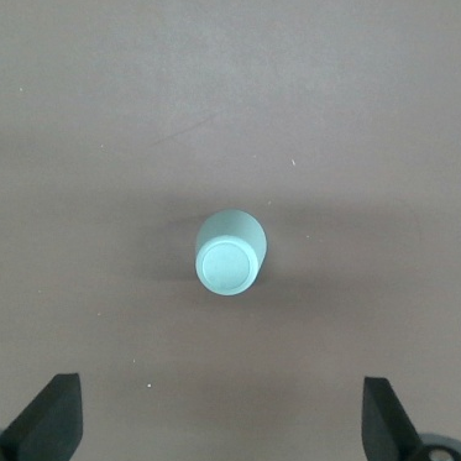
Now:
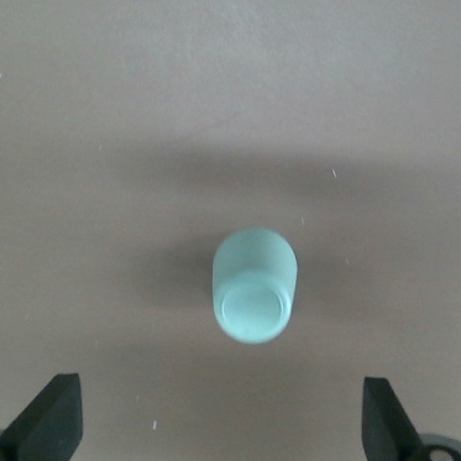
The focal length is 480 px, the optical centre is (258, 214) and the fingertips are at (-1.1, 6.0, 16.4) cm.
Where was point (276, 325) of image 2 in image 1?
[246, 280]
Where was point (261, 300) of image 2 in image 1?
[234, 259]
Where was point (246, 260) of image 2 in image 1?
[223, 229]
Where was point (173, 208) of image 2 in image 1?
[163, 195]
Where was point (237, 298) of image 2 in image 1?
[215, 258]
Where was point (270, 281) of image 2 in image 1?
[242, 244]
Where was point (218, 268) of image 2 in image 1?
[200, 238]
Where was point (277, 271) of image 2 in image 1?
[247, 237]
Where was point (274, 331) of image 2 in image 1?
[244, 285]
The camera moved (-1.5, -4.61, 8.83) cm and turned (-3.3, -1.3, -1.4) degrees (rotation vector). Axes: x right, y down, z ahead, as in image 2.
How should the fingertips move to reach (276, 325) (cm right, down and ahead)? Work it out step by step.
Match in image 1: (246, 280)
Lens distortion: small
Without the rotation = (246, 280) rotated by (3.3, 1.3, 1.4) degrees = (256, 252)
Disparity in y = 252 - 325 = -73 px
Pixels from centre = 252 - 214 = 38 px
Depth = (focal length · move down - pixels from centre · move ahead) / disparity = (480 · (-4.61) - 38 · 8.83) / (-73) = (-2212.8 - 335.54) / (-73) = -2548.34 / (-73) = 34.9 cm
Right of the camera = (x - centre x) · depth / focal length = (276 - 258) · 34.9 / 480 = 1.3 cm
Down from the camera = (y - centre y) · depth / focal length = (325 - 214) · 34.9 / 480 = 8.1 cm
From the fingertips = (right, down, depth) - fingertips = (1.3, 8.1, 34.9) - (-1.1, 6.0, 16.4) = (2.4, 2.1, 18.5) cm
Between the fingers? no
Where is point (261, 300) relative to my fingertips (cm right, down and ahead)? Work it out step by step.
Match in image 1: (234, 259)
Lens distortion: small
Without the rotation = (234, 259) rotated by (3.3, 1.3, 1.4) degrees = (244, 231)
Disparity in y = 231 - 300 = -69 px
Pixels from centre = 231 - 214 = 17 px
Depth = (focal length · move down - pixels from centre · move ahead) / disparity = (480 · (-4.61) - 17 · 8.83) / (-69) = (-2212.8 - 150.11) / (-69) = -2362.91 / (-69) = 34.2 cm
Right of the camera = (x - centre x) · depth / focal length = (261 - 258) · 34.2 / 480 = 0.2 cm
Down from the camera = (y - centre y) · depth / focal length = (300 - 214) · 34.2 / 480 = 6.1 cm
From the fingertips = (right, down, depth) - fingertips = (0.2, 6.1, 34.2) - (-1.1, 6.0, 16.4) = (1.3, 0.1, 17.8) cm
Between the fingers? no
